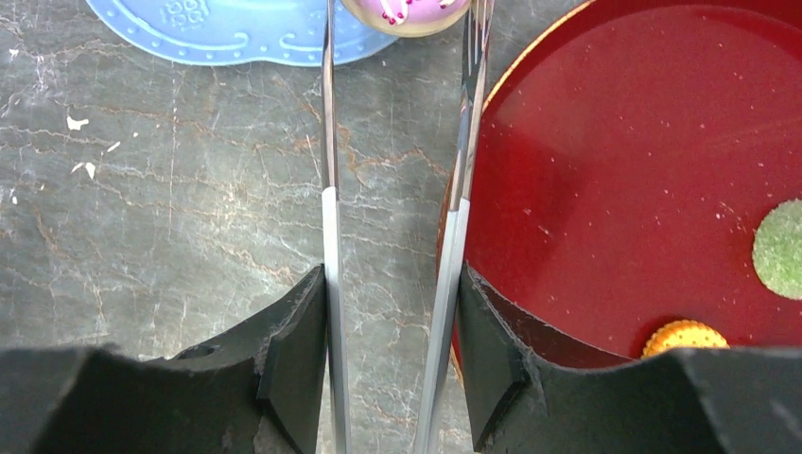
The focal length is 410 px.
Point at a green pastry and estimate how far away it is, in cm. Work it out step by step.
Location: (777, 236)
Edge pixels: (777, 206), (777, 293)
Span in pixels = 293 - 206 = 87 px
Real span ≈ 4.9 cm
Distance = focal length · real span / span in pixels = 410 · 4.9 / 87 = 23.1 cm
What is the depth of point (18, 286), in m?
0.218
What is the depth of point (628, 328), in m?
0.232
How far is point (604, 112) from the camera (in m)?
0.225
